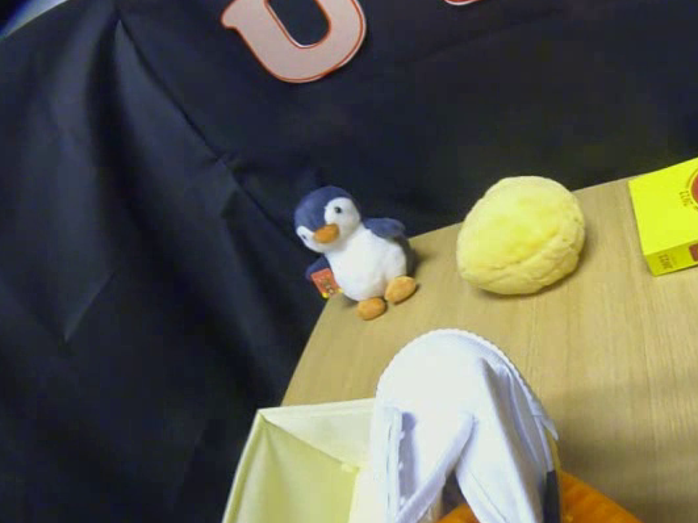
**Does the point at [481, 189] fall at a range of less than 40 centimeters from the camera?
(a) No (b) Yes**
(a) No

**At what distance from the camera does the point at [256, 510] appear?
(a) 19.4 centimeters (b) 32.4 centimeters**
(b) 32.4 centimeters

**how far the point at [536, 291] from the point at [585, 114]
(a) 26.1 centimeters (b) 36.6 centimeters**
(b) 36.6 centimeters

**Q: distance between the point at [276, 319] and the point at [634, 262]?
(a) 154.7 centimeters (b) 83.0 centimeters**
(b) 83.0 centimeters

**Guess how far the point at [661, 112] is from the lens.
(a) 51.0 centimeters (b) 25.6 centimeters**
(a) 51.0 centimeters

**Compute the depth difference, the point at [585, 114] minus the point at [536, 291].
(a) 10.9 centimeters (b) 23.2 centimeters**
(a) 10.9 centimeters

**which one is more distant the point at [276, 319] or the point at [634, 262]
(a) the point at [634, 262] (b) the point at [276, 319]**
(b) the point at [276, 319]

